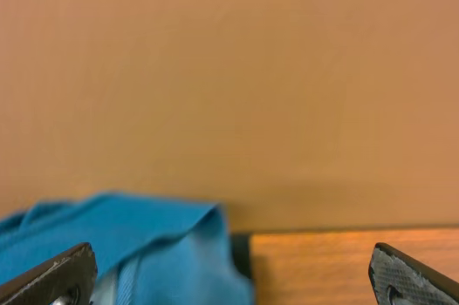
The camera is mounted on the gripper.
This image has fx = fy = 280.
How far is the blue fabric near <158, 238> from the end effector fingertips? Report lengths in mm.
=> Approximately 164 mm.
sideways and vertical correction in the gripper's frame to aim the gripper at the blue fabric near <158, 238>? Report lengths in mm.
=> Left by 65 mm and down by 96 mm.
